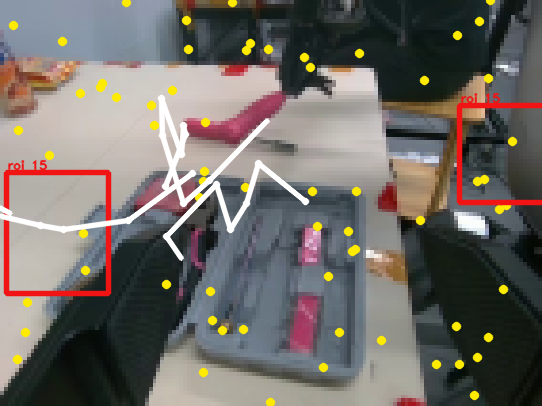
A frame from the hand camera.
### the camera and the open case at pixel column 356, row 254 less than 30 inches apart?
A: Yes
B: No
A

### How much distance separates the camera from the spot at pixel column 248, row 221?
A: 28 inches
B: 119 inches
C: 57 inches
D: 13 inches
D

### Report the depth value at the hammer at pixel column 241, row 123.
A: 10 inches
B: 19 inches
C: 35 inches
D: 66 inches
B

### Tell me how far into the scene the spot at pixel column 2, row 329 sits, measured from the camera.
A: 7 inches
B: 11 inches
B

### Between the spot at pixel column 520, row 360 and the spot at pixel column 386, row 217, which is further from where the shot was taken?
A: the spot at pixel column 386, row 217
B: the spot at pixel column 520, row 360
A

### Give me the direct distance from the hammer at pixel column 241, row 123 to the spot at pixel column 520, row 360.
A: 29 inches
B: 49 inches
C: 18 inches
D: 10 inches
C

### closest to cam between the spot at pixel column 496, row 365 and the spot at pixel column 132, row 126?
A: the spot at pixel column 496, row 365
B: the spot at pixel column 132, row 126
A

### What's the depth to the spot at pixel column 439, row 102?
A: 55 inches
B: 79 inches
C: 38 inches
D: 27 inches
C

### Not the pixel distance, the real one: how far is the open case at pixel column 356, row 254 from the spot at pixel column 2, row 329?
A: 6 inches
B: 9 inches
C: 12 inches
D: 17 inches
C

